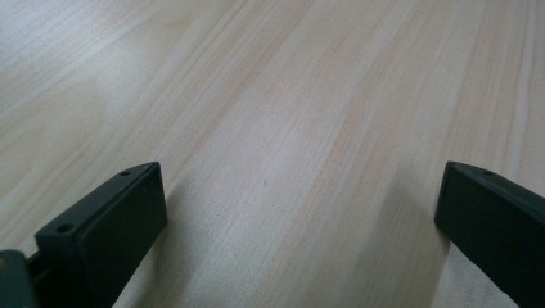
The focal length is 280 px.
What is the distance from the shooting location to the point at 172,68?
0.13 metres

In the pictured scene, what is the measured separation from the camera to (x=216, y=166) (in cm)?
10.8

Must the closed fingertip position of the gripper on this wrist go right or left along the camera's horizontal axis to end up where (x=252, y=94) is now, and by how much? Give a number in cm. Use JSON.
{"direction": "left", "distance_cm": 1.8}

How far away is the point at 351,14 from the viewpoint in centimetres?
14.7

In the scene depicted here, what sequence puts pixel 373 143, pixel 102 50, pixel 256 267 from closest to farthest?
1. pixel 256 267
2. pixel 373 143
3. pixel 102 50

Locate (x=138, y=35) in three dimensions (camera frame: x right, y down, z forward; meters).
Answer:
(-0.068, -0.060, 0.140)

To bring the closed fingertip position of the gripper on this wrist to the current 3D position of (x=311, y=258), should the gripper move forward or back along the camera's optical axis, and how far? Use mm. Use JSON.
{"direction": "back", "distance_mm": 21}

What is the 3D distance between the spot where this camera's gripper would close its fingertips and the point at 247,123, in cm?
2.9

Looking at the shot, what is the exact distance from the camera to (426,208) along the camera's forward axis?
10.0 centimetres

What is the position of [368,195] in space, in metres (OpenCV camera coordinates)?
(0.035, 0.015, 0.102)

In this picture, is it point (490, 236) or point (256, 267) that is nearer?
point (490, 236)

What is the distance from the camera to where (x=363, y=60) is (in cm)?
13.2

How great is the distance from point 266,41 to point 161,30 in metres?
0.06

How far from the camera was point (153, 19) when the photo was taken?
5.72 inches

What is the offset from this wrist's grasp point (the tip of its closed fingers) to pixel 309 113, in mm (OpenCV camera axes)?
(6, -25, 5)

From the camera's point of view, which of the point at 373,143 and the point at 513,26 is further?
the point at 513,26

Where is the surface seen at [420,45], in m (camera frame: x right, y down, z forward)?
(0.073, -0.054, 0.137)

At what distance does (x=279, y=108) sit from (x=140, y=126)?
0.193ft

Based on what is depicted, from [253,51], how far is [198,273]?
100 millimetres

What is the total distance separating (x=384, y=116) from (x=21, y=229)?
0.471 feet

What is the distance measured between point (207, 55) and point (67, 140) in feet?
0.23

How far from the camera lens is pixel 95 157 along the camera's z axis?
0.11 meters

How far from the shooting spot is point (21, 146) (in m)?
0.11

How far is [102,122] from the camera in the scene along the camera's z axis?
11.7cm

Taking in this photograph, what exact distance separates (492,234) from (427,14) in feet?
0.42

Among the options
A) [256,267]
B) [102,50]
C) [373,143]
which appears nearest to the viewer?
[256,267]
